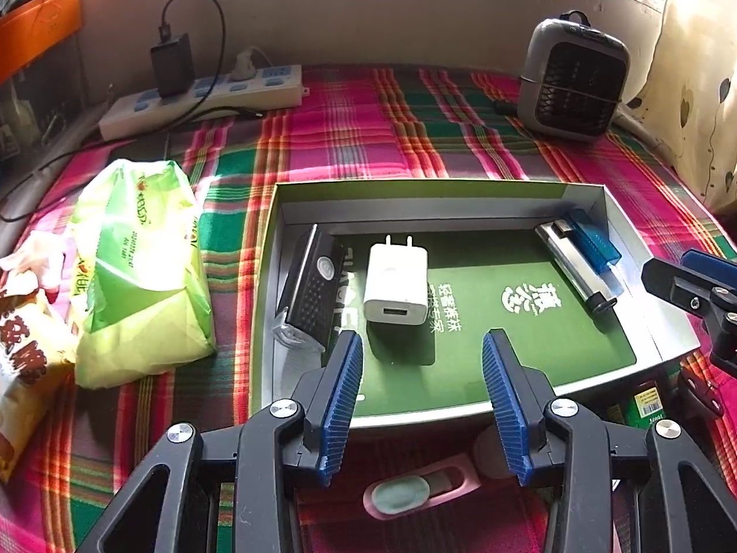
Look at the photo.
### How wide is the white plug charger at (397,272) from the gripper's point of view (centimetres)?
3.1 cm.

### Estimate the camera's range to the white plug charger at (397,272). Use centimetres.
19.0 cm.

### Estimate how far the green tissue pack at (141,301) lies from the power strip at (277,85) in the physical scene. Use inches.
11.4 in.

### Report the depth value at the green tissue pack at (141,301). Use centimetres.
12.2 cm.

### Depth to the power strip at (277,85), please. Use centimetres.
33.4 cm.

